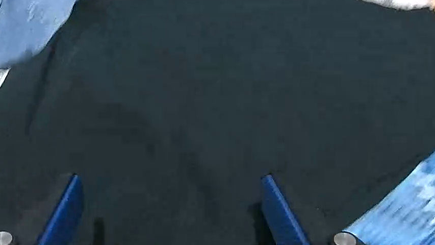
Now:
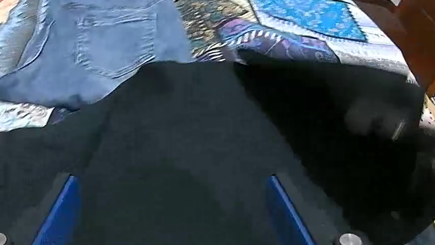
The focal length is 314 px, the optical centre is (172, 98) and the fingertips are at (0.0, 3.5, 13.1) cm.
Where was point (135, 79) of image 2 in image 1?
[72, 18]
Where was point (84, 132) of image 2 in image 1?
[27, 88]
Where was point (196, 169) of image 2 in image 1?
[148, 108]
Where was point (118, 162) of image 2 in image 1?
[62, 113]
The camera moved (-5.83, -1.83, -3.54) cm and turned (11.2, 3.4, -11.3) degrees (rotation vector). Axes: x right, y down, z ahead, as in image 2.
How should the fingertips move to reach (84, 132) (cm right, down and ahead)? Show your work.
Same point in image 1: (27, 88)
Lens distortion: too large to triangulate
Depth by eye ≈ 26.2 cm
Right of the camera ≈ -7.6 cm
Down from the camera ≈ 2.9 cm
From the fingertips = (right, down, depth) - fingertips = (-7.6, 2.9, 26.2) - (0.0, 3.5, 13.1) = (-7.6, -0.6, 13.1) cm
If I closed now, would that point be between the fingertips? no
